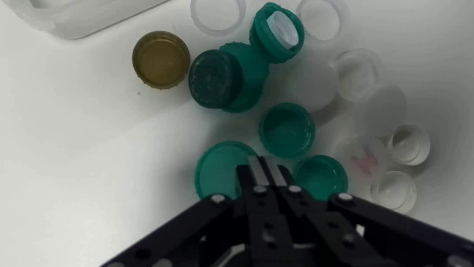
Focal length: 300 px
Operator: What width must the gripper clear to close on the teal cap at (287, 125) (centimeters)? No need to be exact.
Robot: About 4 centimetres.
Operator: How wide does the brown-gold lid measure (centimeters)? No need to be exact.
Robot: About 4 centimetres.
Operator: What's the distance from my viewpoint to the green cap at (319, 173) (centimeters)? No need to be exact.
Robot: About 22 centimetres.
